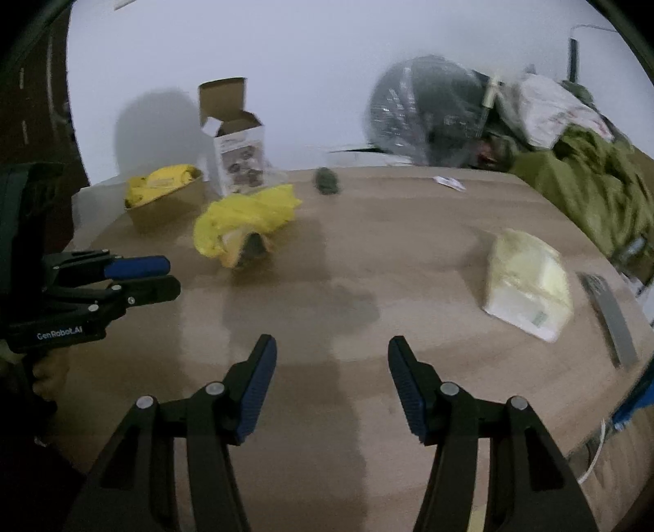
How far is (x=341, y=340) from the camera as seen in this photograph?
8.34 inches

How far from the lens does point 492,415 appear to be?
61mm

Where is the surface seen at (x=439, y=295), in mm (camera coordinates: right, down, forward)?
(113, 23, 244)

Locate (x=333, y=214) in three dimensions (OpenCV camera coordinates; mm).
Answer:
(4, -87, 364)

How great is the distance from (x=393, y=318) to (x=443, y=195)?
0.989 ft

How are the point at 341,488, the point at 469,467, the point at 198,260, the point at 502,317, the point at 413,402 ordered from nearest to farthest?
the point at 469,467
the point at 413,402
the point at 341,488
the point at 502,317
the point at 198,260

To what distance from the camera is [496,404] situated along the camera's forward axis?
0.066 meters

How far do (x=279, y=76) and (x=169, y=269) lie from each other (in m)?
0.639

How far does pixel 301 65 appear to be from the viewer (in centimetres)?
51.6

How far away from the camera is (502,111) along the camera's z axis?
1.733 ft

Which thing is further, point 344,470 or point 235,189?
point 235,189

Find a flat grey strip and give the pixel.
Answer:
[609, 319]

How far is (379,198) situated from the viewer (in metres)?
0.399

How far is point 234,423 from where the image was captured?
64mm

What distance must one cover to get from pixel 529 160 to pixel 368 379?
0.702 metres

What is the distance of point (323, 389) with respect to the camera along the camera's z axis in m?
0.180

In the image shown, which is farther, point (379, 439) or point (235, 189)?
point (235, 189)

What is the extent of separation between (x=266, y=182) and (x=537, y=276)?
45.7 cm
